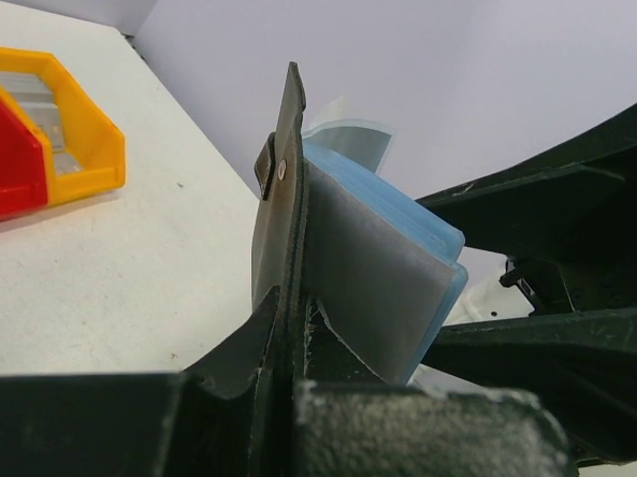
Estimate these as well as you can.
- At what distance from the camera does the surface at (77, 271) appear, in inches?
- around 18.1in
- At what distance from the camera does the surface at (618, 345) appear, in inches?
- around 4.1in
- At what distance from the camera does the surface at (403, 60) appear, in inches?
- around 29.4in
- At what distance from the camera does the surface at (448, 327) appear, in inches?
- around 4.9in
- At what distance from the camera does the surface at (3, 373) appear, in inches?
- around 13.7in
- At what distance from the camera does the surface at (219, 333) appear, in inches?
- around 22.1in
